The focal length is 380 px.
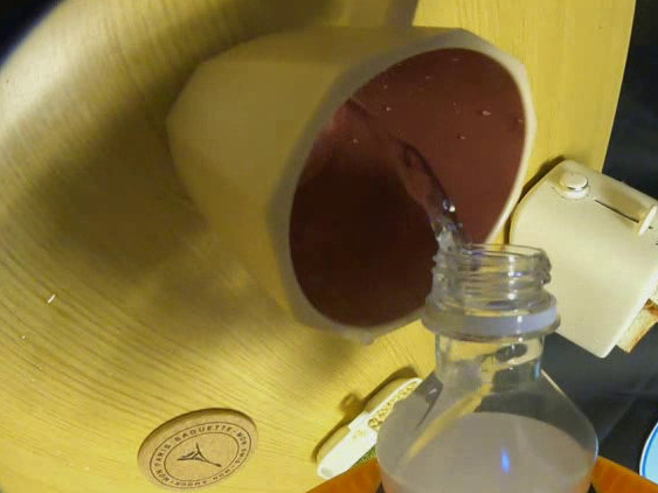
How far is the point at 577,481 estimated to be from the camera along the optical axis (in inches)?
2.49

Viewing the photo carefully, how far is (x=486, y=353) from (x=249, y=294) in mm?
156

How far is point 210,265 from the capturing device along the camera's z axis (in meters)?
0.19

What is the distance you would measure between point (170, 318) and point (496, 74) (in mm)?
179

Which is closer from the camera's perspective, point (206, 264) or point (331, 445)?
point (206, 264)

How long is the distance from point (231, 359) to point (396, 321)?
6.29 inches

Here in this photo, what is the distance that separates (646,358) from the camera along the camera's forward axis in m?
0.46

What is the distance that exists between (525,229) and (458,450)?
0.30 m

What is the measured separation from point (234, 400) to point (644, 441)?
0.62 metres

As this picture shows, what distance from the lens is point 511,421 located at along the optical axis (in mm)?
75

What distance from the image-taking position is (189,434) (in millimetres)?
209

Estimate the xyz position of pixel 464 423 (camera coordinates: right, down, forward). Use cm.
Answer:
(3.0, 4.9, 7.9)

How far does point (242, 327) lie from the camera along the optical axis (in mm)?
216

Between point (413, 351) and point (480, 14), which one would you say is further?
point (413, 351)

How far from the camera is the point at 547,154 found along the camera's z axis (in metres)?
0.36

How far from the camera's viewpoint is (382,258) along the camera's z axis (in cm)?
11.1

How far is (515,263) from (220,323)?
169mm

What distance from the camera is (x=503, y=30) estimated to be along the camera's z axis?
8.74 inches

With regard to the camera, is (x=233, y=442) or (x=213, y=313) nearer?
(x=213, y=313)

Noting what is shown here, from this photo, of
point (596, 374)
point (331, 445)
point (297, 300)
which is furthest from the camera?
point (596, 374)

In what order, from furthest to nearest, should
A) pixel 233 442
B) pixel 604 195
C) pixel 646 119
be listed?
1. pixel 646 119
2. pixel 604 195
3. pixel 233 442

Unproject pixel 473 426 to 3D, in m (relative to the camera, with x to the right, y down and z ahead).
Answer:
(0.032, 0.050, 0.078)

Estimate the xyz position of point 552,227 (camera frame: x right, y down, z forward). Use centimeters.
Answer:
(19.8, -2.5, 30.3)
